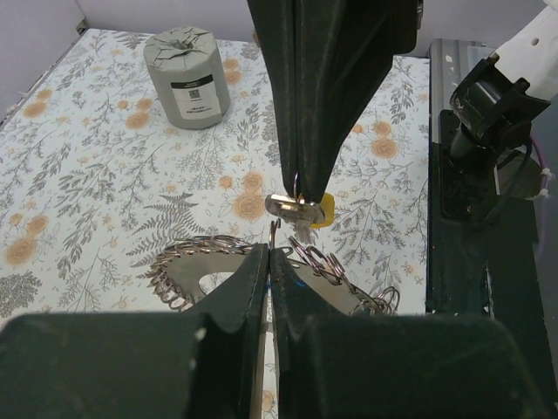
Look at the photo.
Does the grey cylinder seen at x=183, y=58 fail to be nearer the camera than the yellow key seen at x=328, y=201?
yes
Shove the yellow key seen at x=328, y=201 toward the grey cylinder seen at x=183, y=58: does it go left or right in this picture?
left
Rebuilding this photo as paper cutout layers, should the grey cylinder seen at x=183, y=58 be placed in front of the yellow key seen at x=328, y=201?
no
